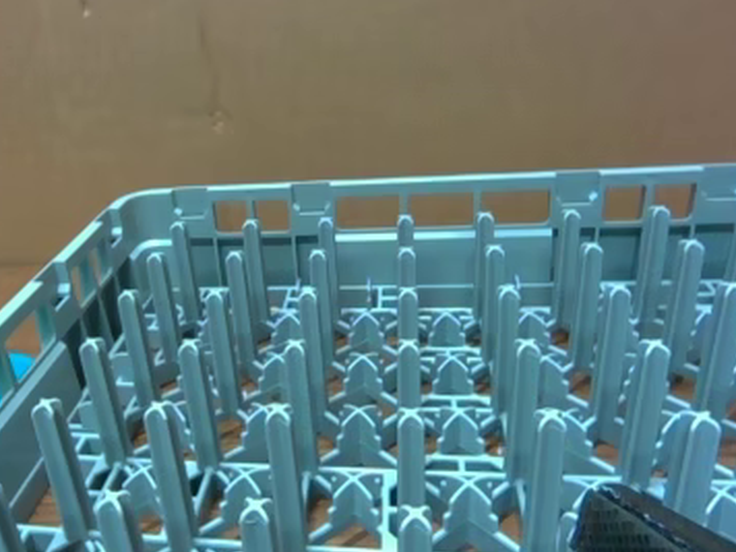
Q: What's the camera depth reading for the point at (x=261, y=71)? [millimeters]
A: 556 mm
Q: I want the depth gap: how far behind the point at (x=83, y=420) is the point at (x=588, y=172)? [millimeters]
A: 112 mm
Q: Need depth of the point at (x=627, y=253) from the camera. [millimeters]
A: 494 mm
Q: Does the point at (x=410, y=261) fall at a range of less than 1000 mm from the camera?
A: Yes
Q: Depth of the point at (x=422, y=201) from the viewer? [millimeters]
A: 548 mm
